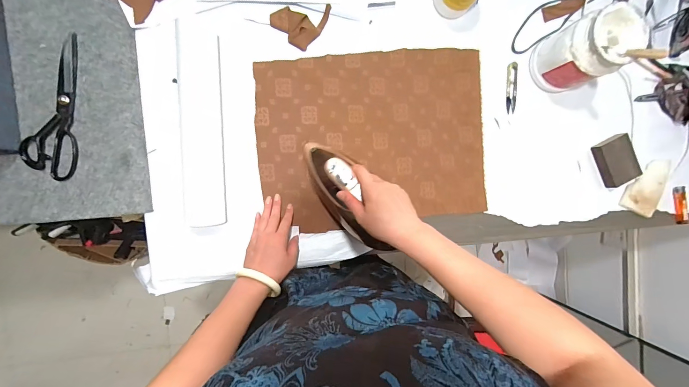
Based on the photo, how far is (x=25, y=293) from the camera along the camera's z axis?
1296mm

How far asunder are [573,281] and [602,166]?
3.729ft

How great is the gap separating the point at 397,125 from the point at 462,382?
20.28 inches

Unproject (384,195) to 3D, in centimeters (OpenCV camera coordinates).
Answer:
(6.0, 0.3, 44.0)

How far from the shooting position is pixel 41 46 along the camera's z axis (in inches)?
21.07

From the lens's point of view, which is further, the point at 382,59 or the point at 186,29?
the point at 382,59

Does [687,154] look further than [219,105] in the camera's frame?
Yes

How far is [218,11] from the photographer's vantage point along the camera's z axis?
0.569 m

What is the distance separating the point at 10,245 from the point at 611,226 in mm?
2082

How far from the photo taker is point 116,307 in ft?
4.350

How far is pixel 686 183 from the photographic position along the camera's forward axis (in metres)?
0.775

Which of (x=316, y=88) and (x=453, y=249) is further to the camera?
(x=316, y=88)

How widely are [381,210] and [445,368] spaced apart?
25.2 centimetres

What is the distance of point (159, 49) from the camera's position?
0.543 m

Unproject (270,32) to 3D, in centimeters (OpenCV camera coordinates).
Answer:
(-14.3, -31.5, 58.9)

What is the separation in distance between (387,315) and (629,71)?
865 mm

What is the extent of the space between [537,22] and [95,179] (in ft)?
3.154

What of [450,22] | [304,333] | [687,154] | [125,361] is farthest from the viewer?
[125,361]

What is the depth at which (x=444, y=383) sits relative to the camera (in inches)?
7.45

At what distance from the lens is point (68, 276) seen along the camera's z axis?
1.291 meters

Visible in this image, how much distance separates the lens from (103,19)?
55.1 cm

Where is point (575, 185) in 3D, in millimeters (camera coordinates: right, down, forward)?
(545, -19, 705)

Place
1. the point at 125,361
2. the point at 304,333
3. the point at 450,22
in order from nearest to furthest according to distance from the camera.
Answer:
the point at 304,333, the point at 450,22, the point at 125,361
